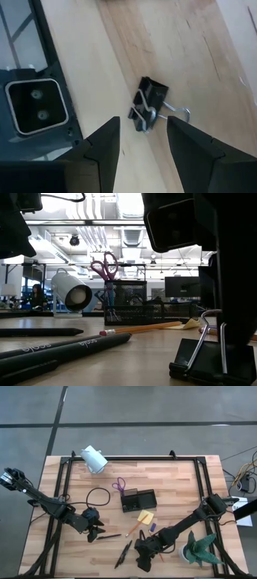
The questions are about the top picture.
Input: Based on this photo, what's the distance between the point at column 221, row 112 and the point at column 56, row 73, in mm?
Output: Just about 149 millimeters.
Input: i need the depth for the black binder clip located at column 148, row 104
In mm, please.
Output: About 113 millimeters from the camera.
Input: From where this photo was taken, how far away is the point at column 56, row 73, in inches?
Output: Somewhere near 6.8 inches.
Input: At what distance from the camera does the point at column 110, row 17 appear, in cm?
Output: It's about 13.4 centimeters away.
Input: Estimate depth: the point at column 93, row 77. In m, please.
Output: It's about 0.151 meters away.
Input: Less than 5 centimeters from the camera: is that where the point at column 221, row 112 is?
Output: no
